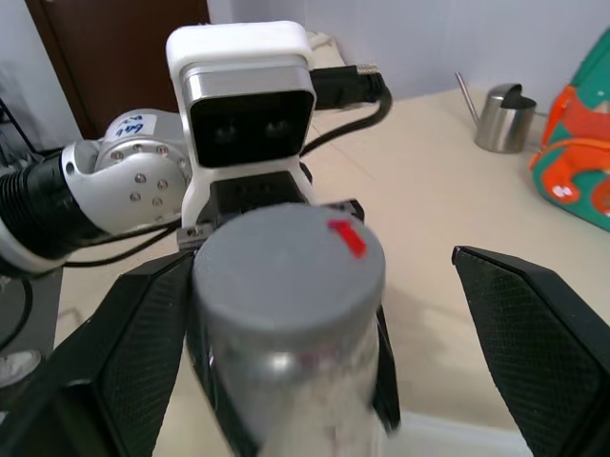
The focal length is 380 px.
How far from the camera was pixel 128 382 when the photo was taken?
62mm

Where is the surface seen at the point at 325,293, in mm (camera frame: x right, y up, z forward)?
(6, -14, 79)

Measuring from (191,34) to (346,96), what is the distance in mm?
67

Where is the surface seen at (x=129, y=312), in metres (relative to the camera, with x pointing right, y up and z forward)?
(-0.029, -0.015, 0.066)

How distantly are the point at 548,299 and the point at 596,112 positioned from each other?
1.596 ft

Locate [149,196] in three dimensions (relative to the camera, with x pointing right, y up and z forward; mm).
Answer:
(-81, 17, 206)

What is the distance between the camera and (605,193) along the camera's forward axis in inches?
16.35

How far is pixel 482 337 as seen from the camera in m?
0.09

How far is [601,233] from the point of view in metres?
0.43

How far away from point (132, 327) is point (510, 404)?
77mm

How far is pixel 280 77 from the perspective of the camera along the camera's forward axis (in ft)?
0.38

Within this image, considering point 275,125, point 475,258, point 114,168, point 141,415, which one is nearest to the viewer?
point 141,415

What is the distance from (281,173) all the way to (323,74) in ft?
0.14

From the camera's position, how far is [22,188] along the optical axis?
19.8 cm

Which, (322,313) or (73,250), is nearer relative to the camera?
(322,313)

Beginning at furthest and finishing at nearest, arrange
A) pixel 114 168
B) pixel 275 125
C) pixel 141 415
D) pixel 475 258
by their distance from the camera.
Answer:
pixel 114 168
pixel 275 125
pixel 475 258
pixel 141 415

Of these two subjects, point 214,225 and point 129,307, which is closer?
point 129,307

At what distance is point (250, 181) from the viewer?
0.502 feet

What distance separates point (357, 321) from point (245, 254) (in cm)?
3.1

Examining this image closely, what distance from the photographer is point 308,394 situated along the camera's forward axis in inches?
3.36

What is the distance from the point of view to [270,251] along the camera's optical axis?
0.09 m

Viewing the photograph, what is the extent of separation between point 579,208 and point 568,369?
47.6cm
